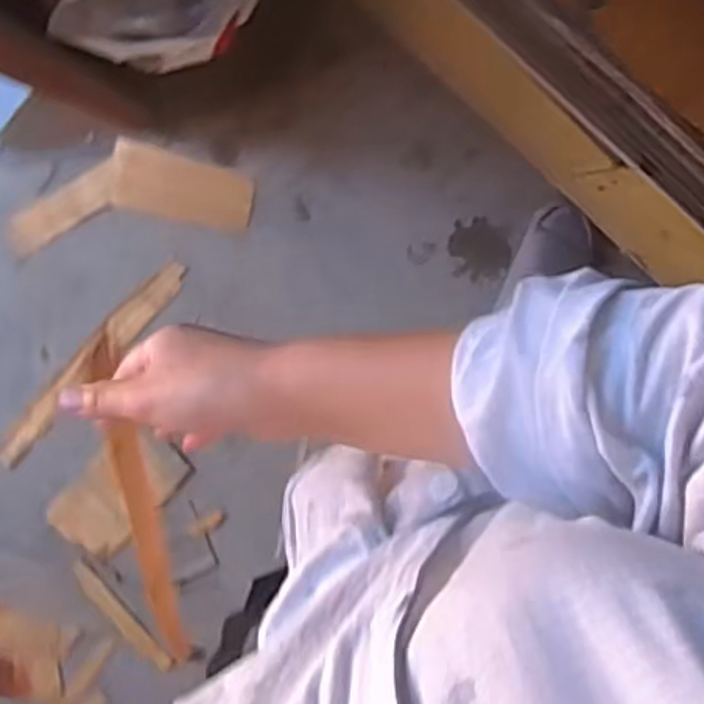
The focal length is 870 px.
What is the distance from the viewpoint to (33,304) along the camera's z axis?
152.9 centimetres

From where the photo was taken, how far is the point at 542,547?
0.854 feet

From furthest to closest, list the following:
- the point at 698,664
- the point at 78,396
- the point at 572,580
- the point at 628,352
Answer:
1. the point at 78,396
2. the point at 628,352
3. the point at 572,580
4. the point at 698,664

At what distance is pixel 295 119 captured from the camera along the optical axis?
4.714 ft

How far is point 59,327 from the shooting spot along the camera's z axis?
5.027ft

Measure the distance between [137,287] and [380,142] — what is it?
477 millimetres

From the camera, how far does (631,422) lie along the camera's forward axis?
0.34 m

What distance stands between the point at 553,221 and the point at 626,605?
123.5 cm

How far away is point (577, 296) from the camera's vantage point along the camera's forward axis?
357mm

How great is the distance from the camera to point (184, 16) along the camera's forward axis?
3.635ft

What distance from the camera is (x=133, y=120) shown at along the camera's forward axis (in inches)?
55.81

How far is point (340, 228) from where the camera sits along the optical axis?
145.7 centimetres

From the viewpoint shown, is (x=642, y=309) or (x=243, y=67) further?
(x=243, y=67)

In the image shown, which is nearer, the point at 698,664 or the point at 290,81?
the point at 698,664

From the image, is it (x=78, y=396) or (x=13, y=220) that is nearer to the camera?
(x=78, y=396)

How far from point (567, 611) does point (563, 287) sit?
6.59 inches

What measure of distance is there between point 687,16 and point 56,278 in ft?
3.96

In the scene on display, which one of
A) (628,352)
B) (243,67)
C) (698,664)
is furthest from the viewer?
(243,67)

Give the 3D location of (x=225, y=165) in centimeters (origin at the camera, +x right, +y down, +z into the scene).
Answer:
(-20.7, -30.7, 143.4)

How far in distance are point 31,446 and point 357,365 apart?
1.32m

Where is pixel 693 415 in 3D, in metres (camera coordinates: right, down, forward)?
(0.126, 0.023, 0.313)

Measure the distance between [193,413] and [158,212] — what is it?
109.5 cm

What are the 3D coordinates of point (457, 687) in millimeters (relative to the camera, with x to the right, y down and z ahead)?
(28, 89, 236)
